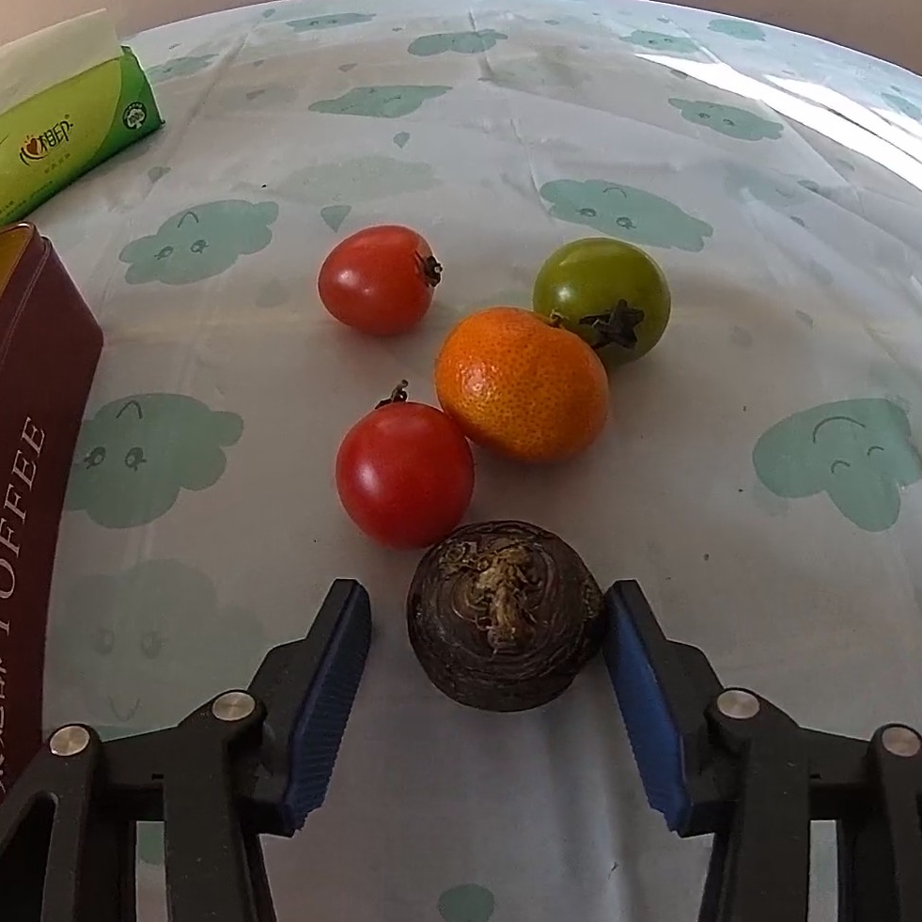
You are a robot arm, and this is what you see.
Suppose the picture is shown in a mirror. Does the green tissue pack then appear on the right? yes
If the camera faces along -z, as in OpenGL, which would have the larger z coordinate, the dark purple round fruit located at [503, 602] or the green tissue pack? the dark purple round fruit
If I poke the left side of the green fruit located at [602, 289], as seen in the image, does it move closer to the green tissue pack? no
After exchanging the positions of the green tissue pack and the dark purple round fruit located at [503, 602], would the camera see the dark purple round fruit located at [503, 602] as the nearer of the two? no
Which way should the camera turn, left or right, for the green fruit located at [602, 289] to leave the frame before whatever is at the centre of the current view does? left
